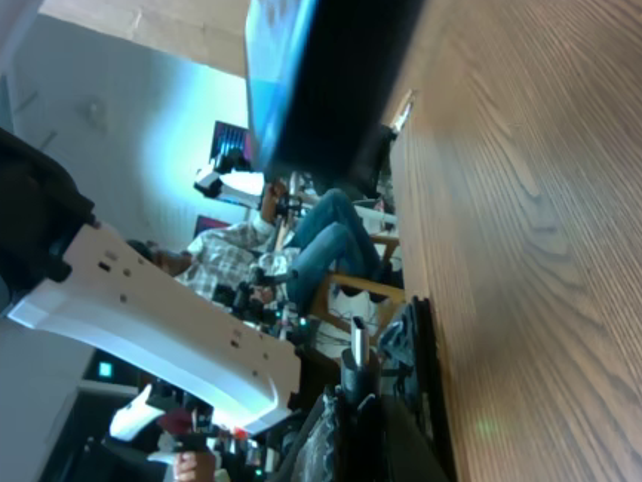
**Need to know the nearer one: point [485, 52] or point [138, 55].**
point [485, 52]

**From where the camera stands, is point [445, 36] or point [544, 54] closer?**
point [544, 54]

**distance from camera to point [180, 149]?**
12.8 feet

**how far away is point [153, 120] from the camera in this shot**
12.7 feet

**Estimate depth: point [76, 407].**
12.6 feet

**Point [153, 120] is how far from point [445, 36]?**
11.6 feet

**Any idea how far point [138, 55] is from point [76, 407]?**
8.8 feet

